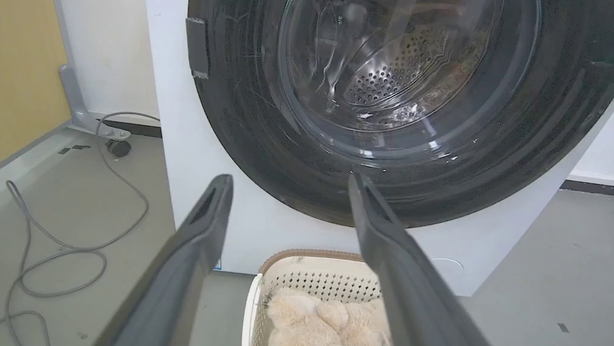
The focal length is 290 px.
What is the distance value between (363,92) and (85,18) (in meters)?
0.920

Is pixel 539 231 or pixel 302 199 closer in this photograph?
pixel 302 199

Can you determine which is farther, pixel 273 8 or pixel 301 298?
pixel 301 298

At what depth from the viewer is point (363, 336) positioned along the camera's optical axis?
451 millimetres

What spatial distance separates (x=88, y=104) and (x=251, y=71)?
0.952 meters

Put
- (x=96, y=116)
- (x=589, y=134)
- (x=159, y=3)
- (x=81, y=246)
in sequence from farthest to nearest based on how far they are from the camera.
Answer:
(x=96, y=116), (x=81, y=246), (x=589, y=134), (x=159, y=3)

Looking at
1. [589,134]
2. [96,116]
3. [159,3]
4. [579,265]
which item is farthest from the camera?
[96,116]

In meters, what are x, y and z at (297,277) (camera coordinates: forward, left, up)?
(0.535, 0.018, -0.189)

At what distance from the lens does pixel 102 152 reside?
0.949 metres

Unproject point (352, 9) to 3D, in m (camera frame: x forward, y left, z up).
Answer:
(0.368, -0.058, 0.208)

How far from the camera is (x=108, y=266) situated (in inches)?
24.49

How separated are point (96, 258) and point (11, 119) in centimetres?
46.8

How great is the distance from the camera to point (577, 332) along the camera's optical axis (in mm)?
642

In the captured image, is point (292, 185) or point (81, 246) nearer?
point (292, 185)

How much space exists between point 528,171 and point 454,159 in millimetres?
96

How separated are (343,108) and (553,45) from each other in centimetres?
26.1

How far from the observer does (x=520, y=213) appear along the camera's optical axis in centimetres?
49.9

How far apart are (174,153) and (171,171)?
0.035m

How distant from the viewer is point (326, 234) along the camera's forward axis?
0.533 metres

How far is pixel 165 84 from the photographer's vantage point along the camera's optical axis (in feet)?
1.239

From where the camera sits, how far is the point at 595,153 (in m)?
1.040

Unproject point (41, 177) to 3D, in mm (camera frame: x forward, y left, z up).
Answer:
(818, 785, -13)

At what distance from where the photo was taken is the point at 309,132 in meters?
0.436
